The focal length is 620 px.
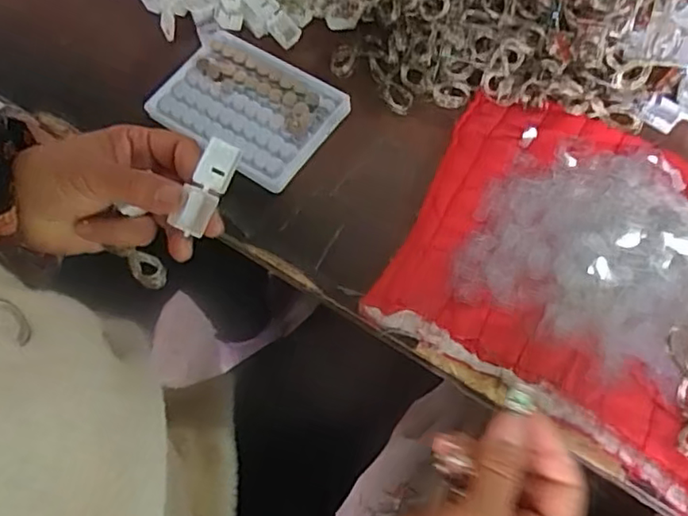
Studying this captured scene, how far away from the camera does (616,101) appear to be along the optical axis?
17.80 inches

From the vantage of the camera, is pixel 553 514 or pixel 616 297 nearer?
pixel 553 514

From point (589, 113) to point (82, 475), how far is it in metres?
0.401

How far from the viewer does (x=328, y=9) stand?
1.648ft

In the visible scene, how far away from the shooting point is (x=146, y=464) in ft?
0.988

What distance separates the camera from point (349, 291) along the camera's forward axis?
1.367 ft

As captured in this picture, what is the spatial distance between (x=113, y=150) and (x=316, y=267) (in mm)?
147

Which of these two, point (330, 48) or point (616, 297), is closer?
point (616, 297)

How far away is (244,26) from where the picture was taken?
51.8 cm

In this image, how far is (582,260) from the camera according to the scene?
1.305 feet

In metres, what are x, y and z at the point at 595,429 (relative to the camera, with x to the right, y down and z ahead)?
(0.150, 0.102, 0.364)

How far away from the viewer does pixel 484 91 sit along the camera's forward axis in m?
0.466

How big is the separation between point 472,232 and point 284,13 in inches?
9.55

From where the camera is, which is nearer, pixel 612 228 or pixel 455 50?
pixel 612 228

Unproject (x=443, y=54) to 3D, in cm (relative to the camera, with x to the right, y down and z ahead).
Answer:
(7.4, -15.1, 45.4)

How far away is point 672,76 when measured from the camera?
450 millimetres

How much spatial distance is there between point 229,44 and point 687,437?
426 millimetres

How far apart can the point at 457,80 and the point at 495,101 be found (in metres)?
0.033

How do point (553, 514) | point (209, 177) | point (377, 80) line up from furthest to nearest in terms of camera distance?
1. point (377, 80)
2. point (209, 177)
3. point (553, 514)

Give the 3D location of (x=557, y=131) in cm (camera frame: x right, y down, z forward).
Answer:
(15.8, -9.4, 45.3)

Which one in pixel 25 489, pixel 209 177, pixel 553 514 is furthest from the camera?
pixel 209 177

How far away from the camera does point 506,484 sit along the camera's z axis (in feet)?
0.953

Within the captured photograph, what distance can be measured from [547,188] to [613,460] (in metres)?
0.183
